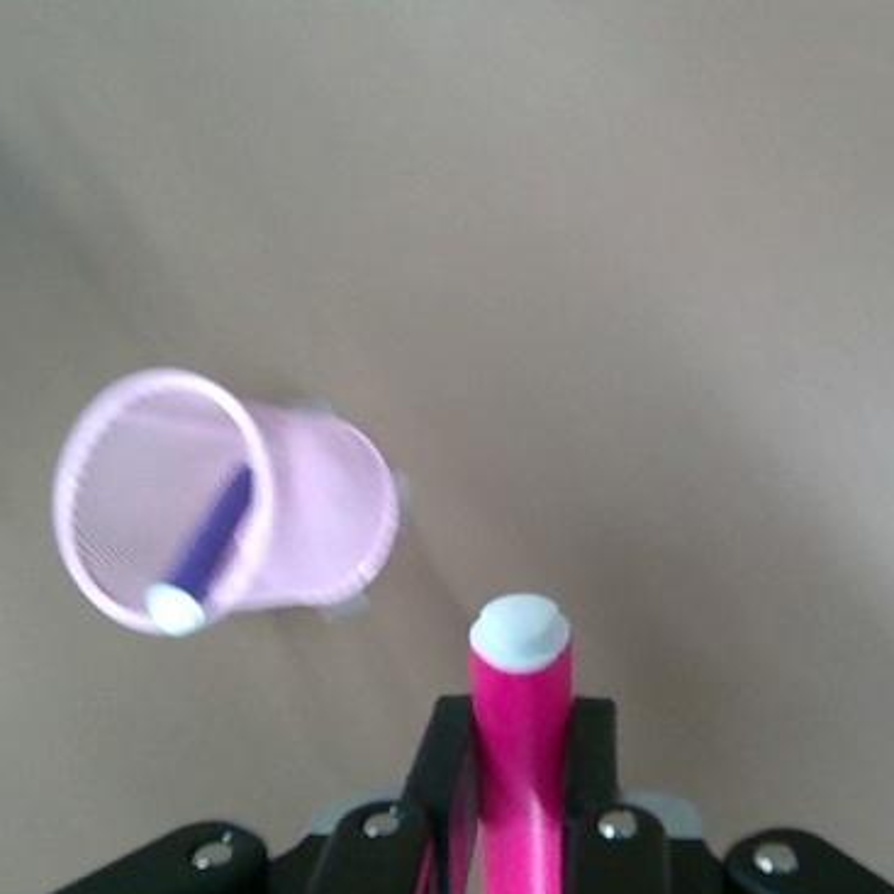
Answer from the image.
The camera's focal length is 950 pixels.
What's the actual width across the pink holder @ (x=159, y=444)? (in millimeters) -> About 81 millimeters.
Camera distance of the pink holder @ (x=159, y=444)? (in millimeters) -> About 352 millimeters.
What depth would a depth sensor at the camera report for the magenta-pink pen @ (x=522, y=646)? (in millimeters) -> About 137 millimeters.
